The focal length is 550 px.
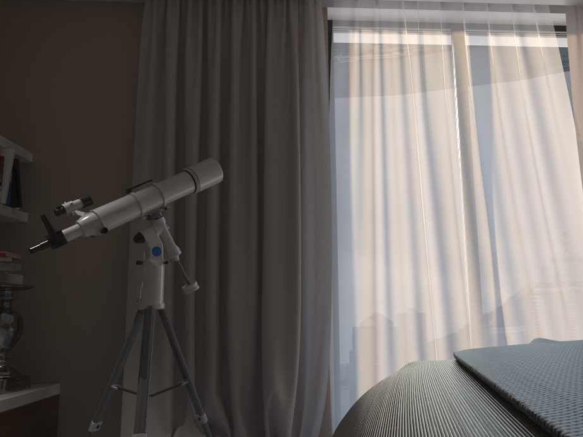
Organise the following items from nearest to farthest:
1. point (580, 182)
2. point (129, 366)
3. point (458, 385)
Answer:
point (458, 385), point (129, 366), point (580, 182)

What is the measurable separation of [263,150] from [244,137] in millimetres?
121

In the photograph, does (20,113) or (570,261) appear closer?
(570,261)

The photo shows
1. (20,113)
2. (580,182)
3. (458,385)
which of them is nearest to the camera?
(458,385)

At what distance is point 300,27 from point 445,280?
166cm

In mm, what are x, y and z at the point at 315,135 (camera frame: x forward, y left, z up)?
(3030, -132, 452)

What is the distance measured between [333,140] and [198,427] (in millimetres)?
1623

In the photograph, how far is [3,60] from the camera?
10.8ft

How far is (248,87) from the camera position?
3.12 metres

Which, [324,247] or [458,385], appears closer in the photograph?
[458,385]

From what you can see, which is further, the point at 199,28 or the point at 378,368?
the point at 199,28

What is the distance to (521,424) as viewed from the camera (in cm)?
47

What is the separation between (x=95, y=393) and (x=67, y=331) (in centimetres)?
35

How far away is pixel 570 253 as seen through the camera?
2956 mm

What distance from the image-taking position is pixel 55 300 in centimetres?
306

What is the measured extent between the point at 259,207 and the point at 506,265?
4.59 feet

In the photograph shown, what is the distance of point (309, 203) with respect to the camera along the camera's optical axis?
9.73 ft

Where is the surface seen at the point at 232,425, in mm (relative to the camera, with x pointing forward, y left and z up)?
(2773, 285, -1009)

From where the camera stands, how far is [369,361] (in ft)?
9.38

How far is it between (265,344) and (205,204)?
82 cm

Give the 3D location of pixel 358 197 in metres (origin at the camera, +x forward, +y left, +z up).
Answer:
(3.03, -0.37, 0.12)

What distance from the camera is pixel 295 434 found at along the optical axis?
2754 millimetres

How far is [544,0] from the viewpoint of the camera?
3118 mm
